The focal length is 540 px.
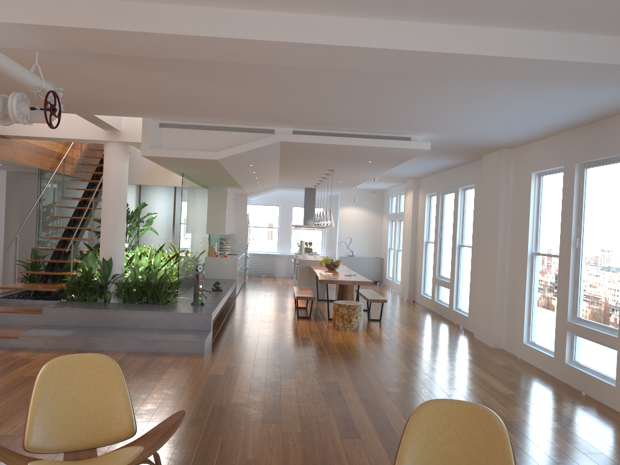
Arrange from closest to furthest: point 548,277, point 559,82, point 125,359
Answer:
point 559,82
point 125,359
point 548,277

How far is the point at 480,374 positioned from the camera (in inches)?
232

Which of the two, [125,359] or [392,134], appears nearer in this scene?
[125,359]

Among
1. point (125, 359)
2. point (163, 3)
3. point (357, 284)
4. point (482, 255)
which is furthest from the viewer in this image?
point (357, 284)

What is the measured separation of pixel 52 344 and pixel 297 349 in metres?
2.84

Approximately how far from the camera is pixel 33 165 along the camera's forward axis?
8271 millimetres

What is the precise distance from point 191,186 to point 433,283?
16.5 ft

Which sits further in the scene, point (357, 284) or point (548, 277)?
point (357, 284)

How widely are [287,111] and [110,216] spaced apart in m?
3.25

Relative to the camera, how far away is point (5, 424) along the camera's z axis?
3.87 metres

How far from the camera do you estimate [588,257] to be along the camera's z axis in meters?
5.51

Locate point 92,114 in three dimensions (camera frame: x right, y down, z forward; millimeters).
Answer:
(-2497, -1358, 6161)

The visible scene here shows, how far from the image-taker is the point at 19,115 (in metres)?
3.65

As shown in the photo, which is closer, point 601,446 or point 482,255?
point 601,446

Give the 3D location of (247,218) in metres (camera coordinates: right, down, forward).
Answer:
(-1.61, -0.35, 13.76)

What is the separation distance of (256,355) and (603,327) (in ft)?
12.0

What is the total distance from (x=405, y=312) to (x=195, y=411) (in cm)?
648

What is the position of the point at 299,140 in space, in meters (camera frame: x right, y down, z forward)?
(-0.13, -1.09, 6.35)

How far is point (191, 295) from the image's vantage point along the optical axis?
8458 millimetres

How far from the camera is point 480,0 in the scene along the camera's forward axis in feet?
9.58

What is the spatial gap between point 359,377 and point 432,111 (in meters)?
2.78

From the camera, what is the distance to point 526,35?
3.30 metres

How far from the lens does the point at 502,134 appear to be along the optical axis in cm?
621
